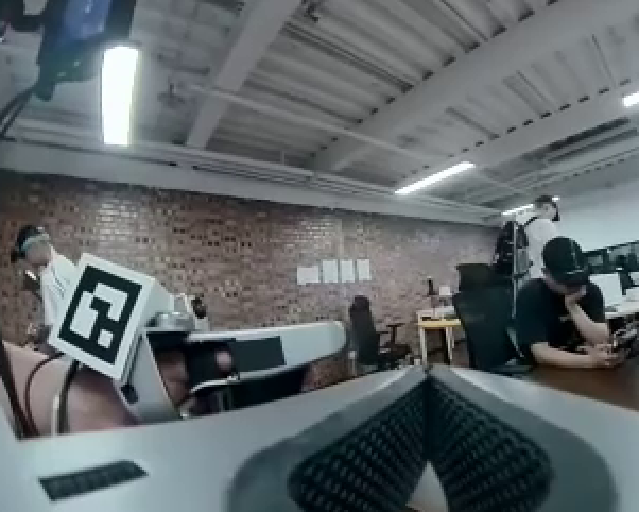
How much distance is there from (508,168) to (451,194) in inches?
39.52

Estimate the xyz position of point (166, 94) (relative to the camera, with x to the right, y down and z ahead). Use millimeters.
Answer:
(-1141, -1083, 2140)

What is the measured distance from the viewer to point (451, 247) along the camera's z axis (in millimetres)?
5223

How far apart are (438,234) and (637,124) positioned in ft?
12.670

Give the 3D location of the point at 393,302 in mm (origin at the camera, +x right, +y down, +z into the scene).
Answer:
(1115, 740, 4881)

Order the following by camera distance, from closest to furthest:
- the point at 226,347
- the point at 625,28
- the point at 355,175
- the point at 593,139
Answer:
the point at 226,347 → the point at 625,28 → the point at 593,139 → the point at 355,175

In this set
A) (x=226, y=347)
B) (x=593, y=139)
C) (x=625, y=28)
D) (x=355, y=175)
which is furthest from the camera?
(x=355, y=175)

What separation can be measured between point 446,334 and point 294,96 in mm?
3161

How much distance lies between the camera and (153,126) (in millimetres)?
3338

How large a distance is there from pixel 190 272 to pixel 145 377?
357.3 centimetres

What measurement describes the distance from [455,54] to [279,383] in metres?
2.821

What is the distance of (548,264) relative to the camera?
1055 mm

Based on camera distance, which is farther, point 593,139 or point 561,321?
point 593,139

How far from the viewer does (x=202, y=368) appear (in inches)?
7.95

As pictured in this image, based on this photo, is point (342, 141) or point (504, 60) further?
point (342, 141)

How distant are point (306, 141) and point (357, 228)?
154.2 cm

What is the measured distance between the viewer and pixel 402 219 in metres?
5.280

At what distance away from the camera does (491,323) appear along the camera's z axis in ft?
5.437

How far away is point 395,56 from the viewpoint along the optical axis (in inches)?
89.42

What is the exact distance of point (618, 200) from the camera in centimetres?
362.8

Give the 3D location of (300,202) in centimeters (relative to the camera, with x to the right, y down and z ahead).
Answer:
(-26.0, -68.1, 422.3)

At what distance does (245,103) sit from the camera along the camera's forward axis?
2302mm

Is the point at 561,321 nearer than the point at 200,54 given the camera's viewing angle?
Yes
